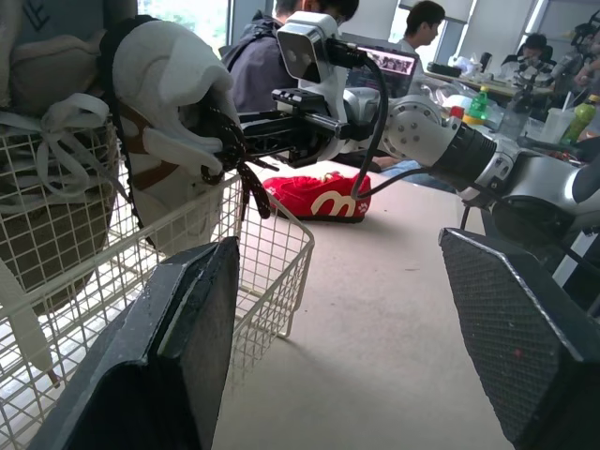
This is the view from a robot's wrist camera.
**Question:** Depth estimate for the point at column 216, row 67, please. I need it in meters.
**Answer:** Approx. 0.202 meters.

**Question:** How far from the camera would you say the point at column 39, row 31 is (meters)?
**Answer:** Approx. 0.182 meters.

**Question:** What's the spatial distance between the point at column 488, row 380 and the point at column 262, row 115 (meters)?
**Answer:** Approx. 0.244 meters.

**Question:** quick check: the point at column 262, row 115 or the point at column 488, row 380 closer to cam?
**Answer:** The point at column 488, row 380.

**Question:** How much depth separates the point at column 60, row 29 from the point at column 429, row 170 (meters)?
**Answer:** Approx. 0.148 meters.

